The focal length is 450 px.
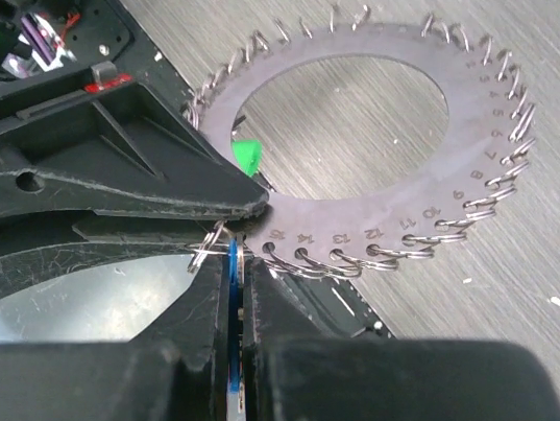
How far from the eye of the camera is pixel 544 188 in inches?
17.38

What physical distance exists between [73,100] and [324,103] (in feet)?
1.076

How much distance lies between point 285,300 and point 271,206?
0.071 meters

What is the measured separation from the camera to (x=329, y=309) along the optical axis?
512mm

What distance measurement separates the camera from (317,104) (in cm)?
46.9

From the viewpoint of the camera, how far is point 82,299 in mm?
578

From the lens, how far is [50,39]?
50.6 cm

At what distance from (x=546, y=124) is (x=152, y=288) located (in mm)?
456

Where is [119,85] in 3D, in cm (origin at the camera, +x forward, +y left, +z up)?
(18.1, 6.6, 5.2)

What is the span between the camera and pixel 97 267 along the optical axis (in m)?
0.564

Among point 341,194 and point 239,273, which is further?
point 341,194

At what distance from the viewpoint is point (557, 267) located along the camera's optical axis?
45.4cm

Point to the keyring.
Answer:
[479,154]

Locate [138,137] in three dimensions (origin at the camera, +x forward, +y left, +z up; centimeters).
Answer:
(18.0, 5.8, 3.0)

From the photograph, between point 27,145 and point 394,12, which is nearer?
point 27,145

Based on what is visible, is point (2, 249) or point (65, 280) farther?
point (65, 280)

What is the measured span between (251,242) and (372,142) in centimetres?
33.5

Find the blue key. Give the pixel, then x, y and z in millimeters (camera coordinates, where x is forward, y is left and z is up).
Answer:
(233, 263), at (127, 13, -15)

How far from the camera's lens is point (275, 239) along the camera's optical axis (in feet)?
0.515
